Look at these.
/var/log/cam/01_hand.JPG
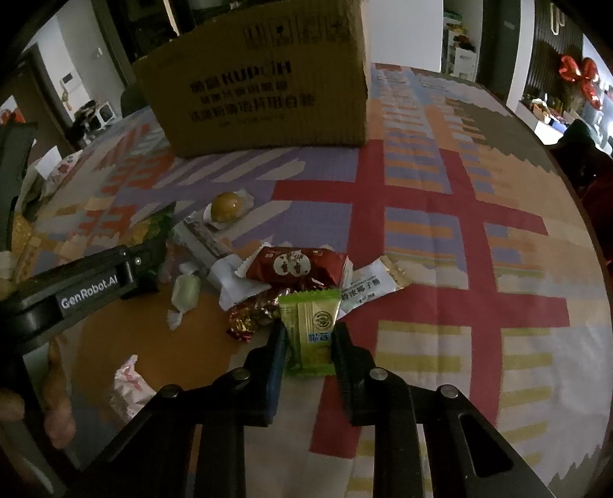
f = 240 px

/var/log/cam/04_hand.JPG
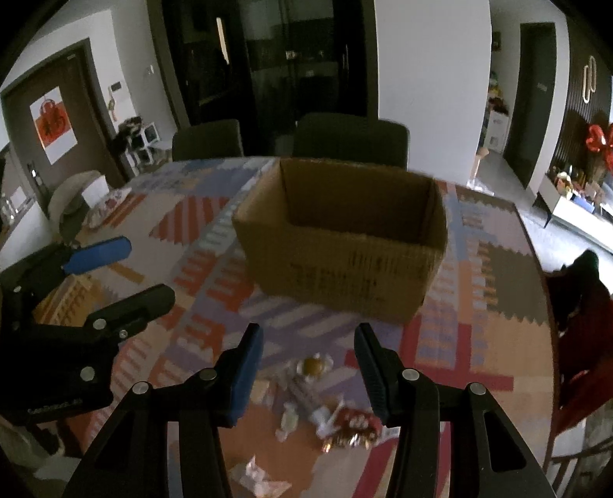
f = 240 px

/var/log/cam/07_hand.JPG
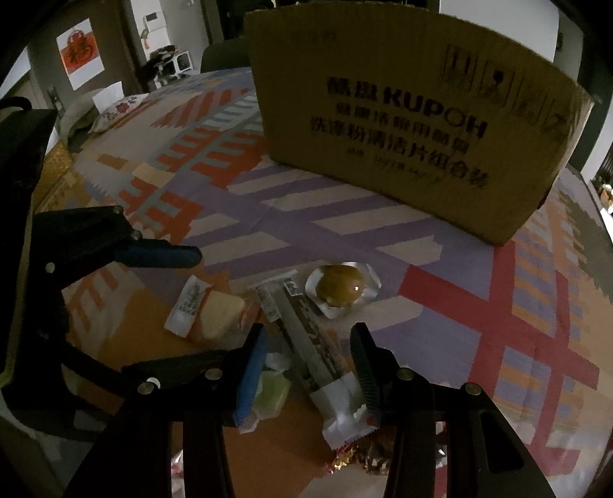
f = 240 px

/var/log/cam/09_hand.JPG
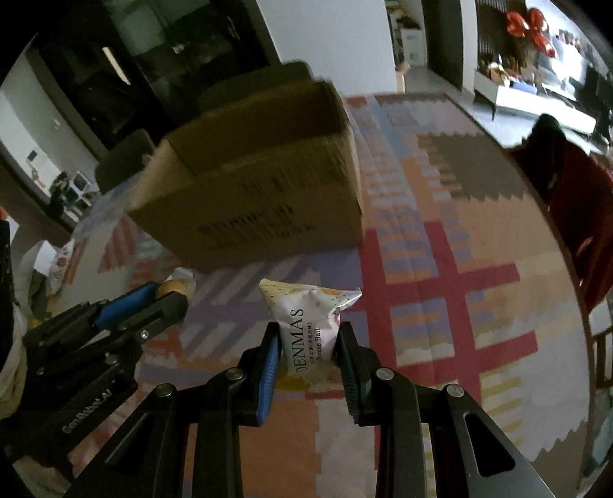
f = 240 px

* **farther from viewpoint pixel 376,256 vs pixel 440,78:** pixel 440,78
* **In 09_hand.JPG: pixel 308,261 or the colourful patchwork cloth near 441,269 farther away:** pixel 308,261
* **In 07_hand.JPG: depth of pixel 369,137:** 15.0 centimeters
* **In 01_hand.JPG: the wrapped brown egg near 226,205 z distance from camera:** 18.1 centimeters
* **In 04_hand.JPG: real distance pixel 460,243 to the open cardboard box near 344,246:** 30.8 centimeters
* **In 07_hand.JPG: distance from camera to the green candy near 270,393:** 10.7 centimeters
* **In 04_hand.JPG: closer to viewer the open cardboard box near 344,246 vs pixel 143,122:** the open cardboard box near 344,246
